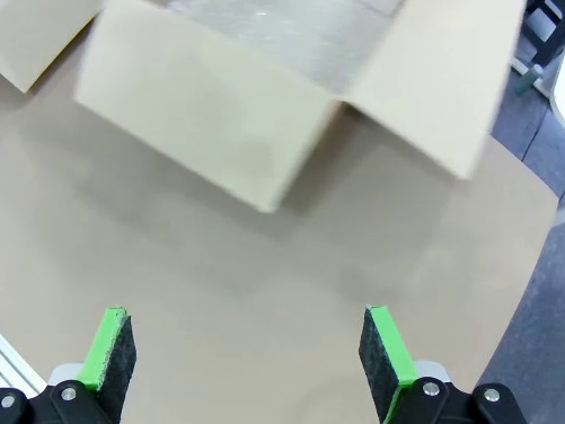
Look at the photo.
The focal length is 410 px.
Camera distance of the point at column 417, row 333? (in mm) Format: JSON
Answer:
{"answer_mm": 439}
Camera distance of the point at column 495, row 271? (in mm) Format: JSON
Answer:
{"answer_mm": 468}
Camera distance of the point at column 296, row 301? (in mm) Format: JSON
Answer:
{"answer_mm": 437}
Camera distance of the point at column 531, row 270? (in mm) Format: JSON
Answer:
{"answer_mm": 473}
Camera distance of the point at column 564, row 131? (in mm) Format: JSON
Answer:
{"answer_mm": 1597}
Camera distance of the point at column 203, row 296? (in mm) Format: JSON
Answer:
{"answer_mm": 430}
